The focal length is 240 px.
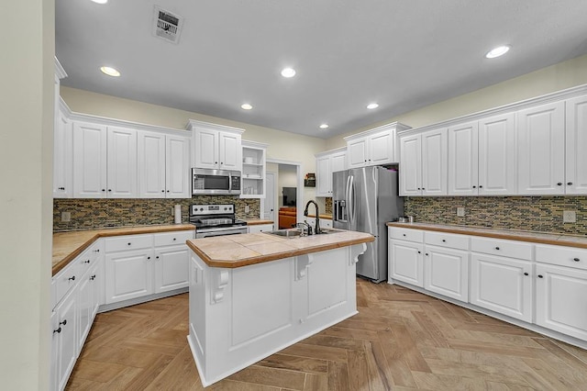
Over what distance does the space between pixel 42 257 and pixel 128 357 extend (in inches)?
77.8

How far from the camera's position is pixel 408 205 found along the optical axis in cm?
405

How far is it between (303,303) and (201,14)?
2.64 metres

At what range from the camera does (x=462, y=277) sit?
9.45ft

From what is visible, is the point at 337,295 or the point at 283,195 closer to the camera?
the point at 337,295

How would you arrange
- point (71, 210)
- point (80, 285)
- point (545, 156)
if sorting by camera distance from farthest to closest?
point (71, 210), point (545, 156), point (80, 285)

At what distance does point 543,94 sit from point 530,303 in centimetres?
224

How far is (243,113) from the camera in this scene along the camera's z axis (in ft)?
13.6

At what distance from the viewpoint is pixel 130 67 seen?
2682mm

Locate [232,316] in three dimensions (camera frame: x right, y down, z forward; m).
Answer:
(-0.47, 0.94, 1.85)

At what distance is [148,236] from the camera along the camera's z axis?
3.07 meters

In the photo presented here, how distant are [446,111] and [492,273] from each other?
2.36m

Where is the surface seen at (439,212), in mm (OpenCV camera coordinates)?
(2252, 261, 3668)

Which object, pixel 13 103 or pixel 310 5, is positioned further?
pixel 310 5

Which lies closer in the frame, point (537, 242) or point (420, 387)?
point (420, 387)

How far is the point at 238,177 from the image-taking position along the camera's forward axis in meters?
4.13

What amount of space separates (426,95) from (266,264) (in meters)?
3.30

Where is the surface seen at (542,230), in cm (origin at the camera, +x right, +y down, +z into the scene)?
(287, 41, 275)

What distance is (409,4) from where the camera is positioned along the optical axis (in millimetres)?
1823

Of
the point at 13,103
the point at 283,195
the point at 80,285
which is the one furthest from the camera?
the point at 283,195

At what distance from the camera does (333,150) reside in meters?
5.12

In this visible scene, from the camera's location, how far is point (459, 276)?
2.91 metres

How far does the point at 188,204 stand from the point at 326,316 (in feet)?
9.14
